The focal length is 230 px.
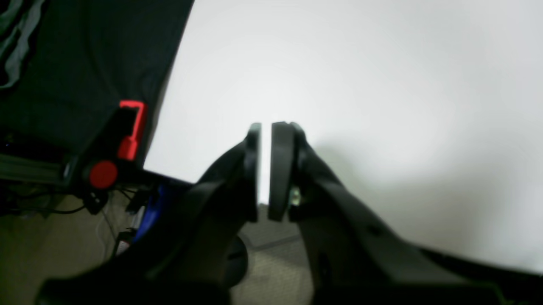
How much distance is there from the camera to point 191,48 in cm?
22.2

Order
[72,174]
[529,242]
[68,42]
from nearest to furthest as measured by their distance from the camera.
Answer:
[529,242] → [72,174] → [68,42]

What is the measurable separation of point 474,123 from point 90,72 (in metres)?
0.360

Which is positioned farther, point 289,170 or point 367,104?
point 367,104

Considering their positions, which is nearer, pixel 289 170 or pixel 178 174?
pixel 289 170

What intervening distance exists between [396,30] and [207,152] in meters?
0.175

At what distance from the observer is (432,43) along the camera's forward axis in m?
0.160

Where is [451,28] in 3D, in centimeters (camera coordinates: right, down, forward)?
(12.2, -8.8, 15.8)

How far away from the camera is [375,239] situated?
2.24 inches

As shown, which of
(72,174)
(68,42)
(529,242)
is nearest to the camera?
(529,242)

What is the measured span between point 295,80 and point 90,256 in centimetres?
139.3

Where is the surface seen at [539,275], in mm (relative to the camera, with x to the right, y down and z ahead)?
(145, 67, 123)

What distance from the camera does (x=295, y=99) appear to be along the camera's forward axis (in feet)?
0.596

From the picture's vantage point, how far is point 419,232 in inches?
5.57

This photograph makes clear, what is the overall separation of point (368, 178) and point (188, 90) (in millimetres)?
172

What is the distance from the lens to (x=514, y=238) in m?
0.127

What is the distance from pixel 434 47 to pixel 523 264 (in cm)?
14.3

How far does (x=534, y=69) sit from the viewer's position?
140 millimetres

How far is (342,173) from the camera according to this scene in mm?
161

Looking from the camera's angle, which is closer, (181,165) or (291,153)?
(291,153)

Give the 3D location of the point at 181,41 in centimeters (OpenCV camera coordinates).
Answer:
(-9.4, -11.3, 22.8)

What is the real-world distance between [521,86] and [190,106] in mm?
241

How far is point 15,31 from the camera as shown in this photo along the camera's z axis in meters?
0.310
